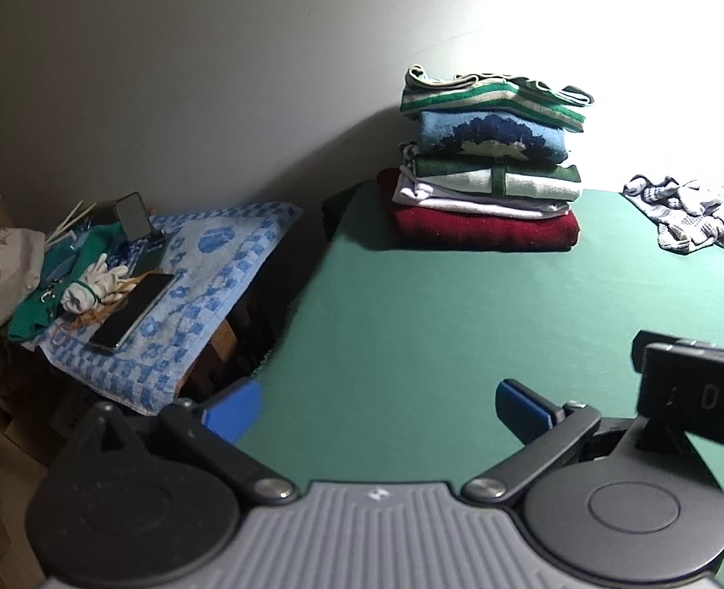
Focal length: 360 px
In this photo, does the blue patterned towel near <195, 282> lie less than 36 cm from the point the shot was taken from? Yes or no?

No

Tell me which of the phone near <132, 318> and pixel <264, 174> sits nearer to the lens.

The phone near <132, 318>

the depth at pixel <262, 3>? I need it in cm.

47.7 cm

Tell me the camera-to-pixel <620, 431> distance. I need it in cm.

7.8 cm

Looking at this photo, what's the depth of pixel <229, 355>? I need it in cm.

65.2 cm

